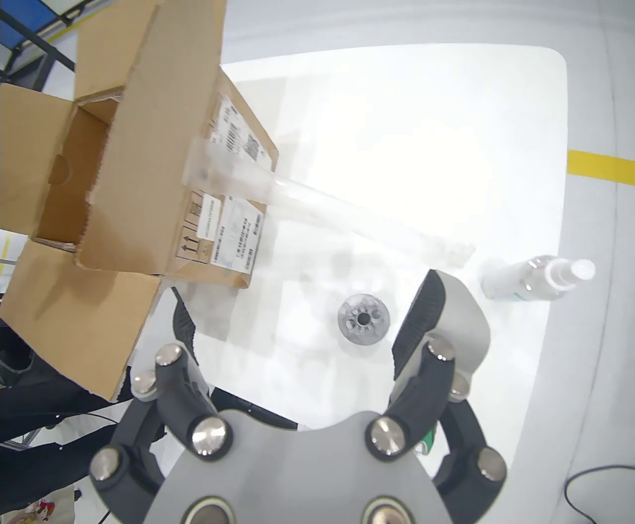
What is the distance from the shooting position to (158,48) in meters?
0.152

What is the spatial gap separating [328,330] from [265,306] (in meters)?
0.106

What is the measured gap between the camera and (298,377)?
13.58 inches

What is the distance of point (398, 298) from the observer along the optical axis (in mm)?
313

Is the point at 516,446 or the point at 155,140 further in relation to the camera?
the point at 516,446

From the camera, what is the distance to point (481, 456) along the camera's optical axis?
62 mm

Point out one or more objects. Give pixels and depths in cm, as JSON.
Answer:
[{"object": "worktop", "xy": [407, 148], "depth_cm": 33.3}, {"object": "box", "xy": [162, 123], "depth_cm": 17.7}, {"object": "disc", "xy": [362, 319], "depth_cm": 27.5}]

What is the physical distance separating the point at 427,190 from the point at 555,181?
0.502ft

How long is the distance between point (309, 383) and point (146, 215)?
0.948ft

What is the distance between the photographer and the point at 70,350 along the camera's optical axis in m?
0.239

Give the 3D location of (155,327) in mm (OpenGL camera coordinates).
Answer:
(-60, -24, -93)

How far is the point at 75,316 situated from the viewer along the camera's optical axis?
249mm

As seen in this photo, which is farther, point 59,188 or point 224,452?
point 59,188

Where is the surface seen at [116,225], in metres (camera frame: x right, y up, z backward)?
(-0.127, 0.027, -0.153)

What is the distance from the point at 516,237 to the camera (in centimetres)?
27.6

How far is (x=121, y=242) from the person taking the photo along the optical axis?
0.161 m

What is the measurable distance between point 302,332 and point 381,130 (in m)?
0.327

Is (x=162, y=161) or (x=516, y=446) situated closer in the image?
(x=162, y=161)
